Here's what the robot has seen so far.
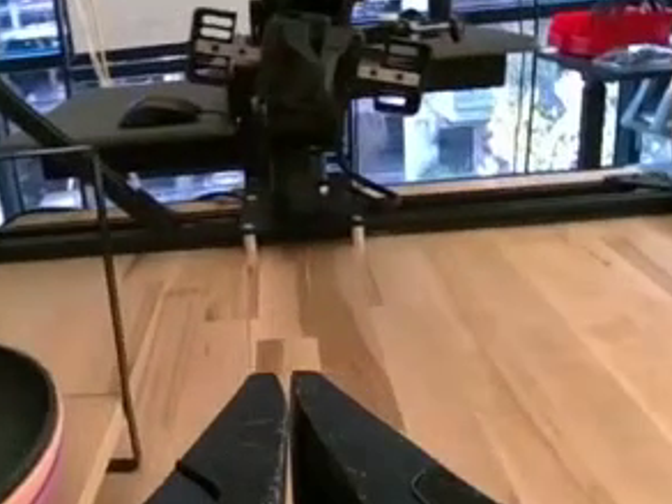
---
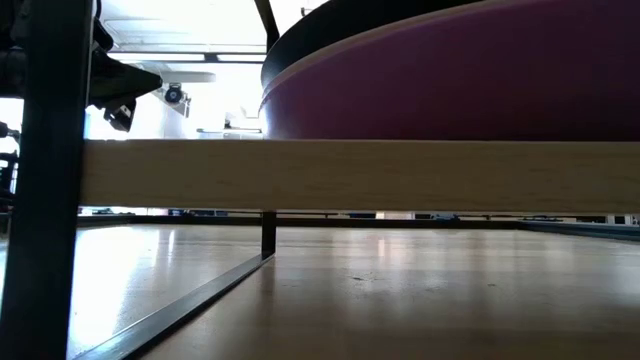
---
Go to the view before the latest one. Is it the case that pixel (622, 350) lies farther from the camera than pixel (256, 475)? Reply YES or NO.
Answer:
YES.
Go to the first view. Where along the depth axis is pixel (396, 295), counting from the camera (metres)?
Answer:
0.620 m.
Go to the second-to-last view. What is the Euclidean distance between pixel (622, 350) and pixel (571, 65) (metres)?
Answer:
2.307 m.
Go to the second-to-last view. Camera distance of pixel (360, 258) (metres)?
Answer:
0.705 m.
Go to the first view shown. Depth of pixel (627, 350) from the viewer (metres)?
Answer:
0.521 m.
